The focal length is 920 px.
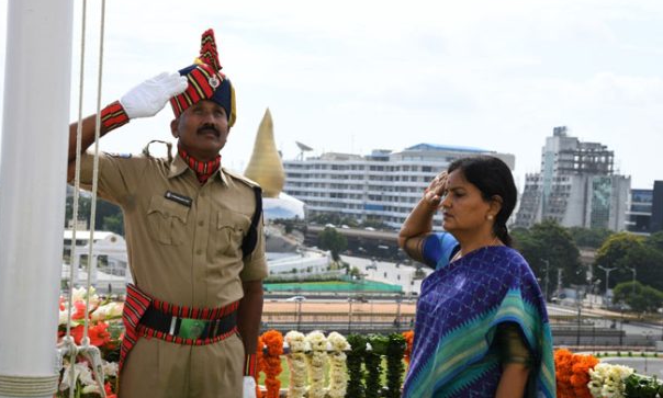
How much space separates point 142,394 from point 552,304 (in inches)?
1348

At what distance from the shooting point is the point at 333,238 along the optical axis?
45.9m

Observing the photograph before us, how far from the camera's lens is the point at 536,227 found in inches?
1475

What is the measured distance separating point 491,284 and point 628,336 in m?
27.6

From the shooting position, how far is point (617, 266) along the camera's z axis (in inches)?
1402

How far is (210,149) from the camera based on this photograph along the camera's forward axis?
7.15ft

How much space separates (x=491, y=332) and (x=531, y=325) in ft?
0.28

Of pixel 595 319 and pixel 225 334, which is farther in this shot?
pixel 595 319

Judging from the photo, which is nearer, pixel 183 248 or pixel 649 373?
pixel 183 248

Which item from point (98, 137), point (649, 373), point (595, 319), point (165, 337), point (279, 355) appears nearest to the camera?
point (98, 137)

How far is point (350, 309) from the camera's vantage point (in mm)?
25641

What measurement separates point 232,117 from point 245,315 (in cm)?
51

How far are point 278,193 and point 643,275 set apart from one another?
17.6 metres

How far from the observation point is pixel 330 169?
68.2 metres

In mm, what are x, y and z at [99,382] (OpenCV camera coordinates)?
(-442, 349, 1750)

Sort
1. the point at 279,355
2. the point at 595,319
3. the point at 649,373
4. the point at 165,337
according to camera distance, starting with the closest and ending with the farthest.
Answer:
the point at 165,337 → the point at 279,355 → the point at 649,373 → the point at 595,319

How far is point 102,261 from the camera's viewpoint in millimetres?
32865

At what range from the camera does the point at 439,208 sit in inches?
84.9

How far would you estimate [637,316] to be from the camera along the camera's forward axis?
104 feet

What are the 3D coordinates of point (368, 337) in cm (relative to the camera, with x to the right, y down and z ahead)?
(15, 57, 379)

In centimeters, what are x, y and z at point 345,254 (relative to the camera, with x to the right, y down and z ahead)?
(79, 324, 5300)

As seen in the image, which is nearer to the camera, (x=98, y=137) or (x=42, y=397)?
(x=42, y=397)

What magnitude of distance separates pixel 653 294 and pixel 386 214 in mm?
32153
